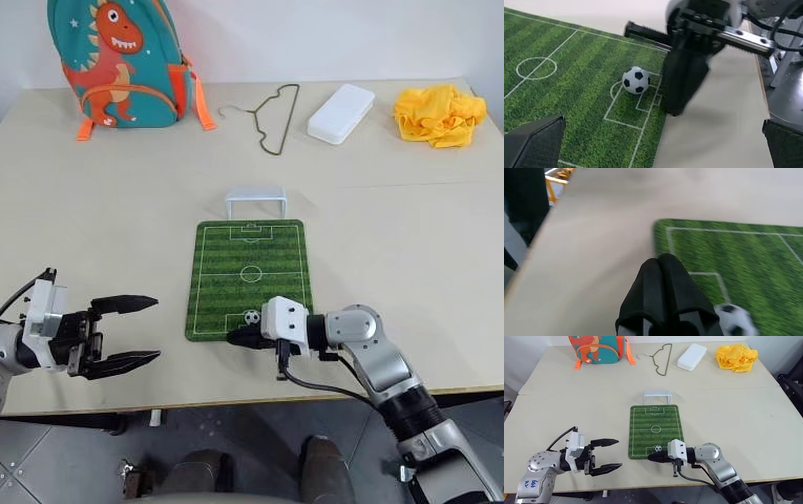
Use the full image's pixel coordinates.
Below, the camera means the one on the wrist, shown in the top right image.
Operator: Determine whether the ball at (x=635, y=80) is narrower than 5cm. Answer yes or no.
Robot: yes
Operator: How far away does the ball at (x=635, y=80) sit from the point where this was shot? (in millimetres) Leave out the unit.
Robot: 239
